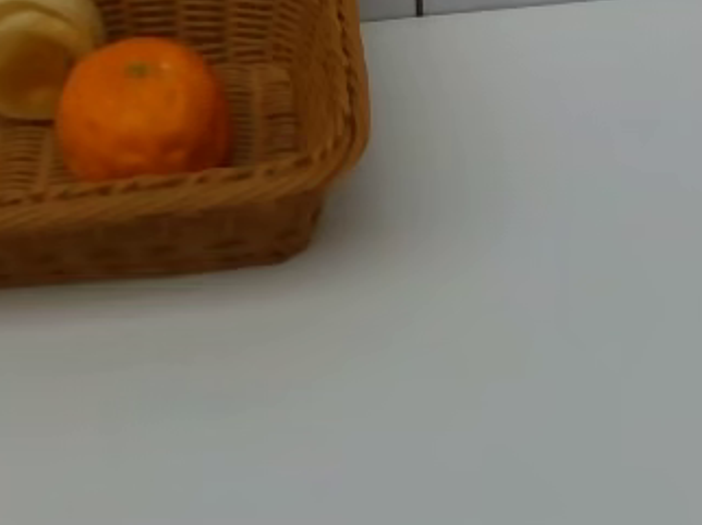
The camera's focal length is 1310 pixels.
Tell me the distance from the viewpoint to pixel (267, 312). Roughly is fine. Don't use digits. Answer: four hundred ninety-four millimetres
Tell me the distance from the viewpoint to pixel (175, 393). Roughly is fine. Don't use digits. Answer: four hundred sixty-seven millimetres
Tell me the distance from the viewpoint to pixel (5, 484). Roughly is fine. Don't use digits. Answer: four hundred forty-two millimetres
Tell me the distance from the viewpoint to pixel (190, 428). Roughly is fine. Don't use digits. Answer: four hundred fifty-five millimetres
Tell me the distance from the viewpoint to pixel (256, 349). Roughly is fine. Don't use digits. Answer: four hundred eighty-one millimetres
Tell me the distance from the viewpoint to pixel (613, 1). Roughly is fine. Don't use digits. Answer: six hundred thirty-one millimetres
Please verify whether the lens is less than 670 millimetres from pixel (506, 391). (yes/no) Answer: yes
